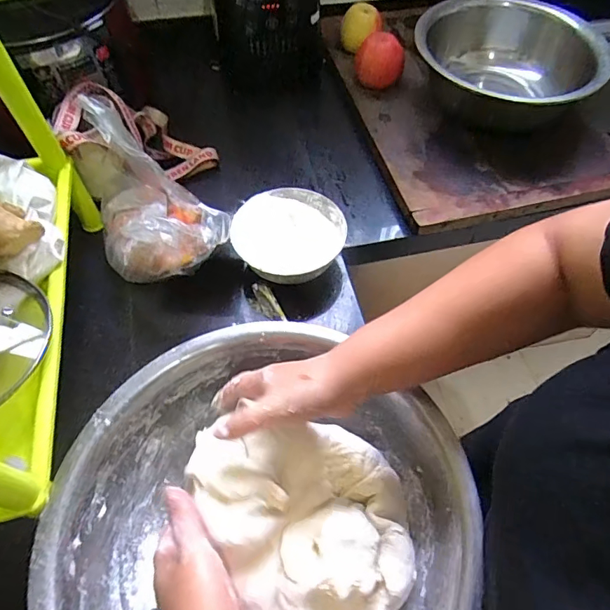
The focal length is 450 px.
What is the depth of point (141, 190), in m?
0.497
